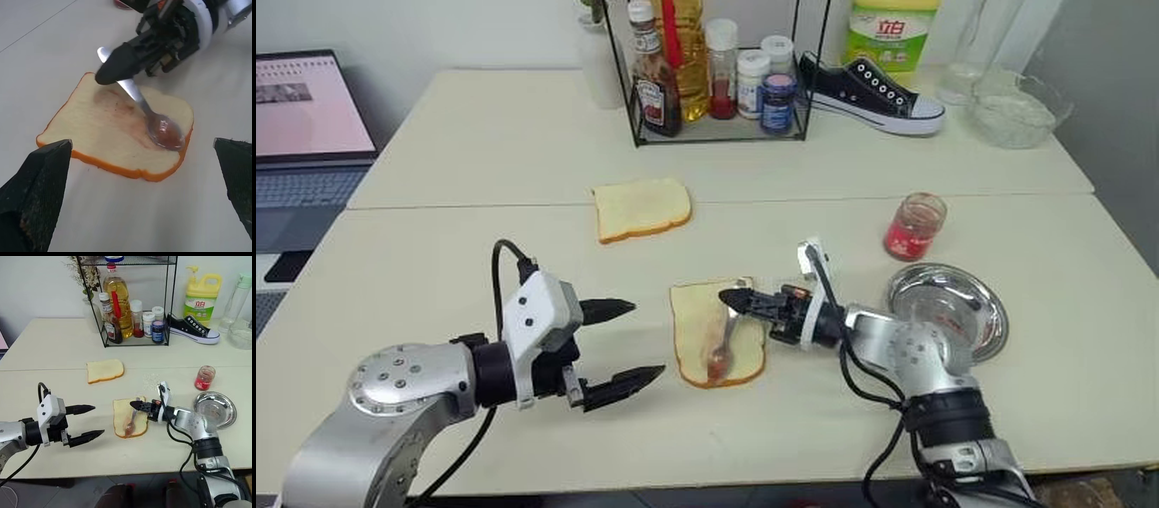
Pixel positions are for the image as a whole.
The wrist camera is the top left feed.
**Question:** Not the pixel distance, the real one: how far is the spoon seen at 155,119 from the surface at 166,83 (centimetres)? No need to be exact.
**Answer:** 8 centimetres.

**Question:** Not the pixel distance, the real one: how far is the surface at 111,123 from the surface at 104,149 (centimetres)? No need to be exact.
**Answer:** 3 centimetres.

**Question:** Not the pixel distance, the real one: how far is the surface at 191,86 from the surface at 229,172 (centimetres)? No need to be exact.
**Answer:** 18 centimetres.

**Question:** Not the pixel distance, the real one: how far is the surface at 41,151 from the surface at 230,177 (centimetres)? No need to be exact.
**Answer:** 8 centimetres.

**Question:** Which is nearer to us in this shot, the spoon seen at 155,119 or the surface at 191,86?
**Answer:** The spoon seen at 155,119.

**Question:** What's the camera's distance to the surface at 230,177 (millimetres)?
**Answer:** 88 millimetres.

